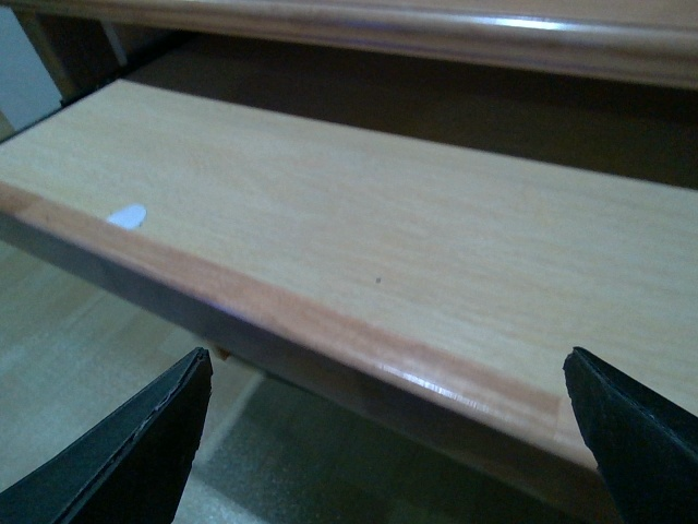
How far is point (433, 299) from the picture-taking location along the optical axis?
0.210m

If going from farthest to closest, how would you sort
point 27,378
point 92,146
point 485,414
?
point 27,378 > point 92,146 > point 485,414

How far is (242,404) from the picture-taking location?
915 millimetres

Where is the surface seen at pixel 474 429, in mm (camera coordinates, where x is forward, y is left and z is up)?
(156, -45, -58)

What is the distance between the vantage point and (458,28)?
9.66 inches

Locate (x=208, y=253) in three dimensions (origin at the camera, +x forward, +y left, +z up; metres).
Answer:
(0.244, 0.079, 0.008)

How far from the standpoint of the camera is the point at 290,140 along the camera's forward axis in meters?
0.320

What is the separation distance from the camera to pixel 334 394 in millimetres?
194

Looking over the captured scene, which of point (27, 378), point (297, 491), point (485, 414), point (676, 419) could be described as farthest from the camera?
point (27, 378)

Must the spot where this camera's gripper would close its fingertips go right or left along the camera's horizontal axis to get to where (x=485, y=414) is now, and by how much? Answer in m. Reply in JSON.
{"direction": "right", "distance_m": 0.039}

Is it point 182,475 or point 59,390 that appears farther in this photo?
point 59,390

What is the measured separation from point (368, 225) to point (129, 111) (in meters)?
0.260

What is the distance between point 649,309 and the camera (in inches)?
7.73

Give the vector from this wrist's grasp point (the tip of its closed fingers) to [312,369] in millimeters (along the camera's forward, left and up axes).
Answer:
(87, 24, -22)

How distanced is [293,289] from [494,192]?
0.439 feet

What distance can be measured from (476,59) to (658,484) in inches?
9.13

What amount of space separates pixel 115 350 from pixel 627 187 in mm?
1094

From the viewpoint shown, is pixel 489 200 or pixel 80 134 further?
pixel 80 134

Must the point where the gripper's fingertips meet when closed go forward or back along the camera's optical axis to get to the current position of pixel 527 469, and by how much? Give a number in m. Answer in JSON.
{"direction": "forward", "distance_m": 0.055}

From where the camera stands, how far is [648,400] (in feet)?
0.262

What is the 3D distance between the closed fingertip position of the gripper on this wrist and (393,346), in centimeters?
7.1

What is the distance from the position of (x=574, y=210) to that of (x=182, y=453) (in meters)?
0.235

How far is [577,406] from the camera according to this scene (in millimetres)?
98

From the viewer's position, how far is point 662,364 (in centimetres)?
17.8

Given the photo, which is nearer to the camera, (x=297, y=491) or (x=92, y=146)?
(x=92, y=146)

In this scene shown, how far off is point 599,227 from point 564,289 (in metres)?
0.052

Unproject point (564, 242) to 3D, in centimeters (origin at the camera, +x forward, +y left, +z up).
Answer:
(22.9, -11.3, 1.3)
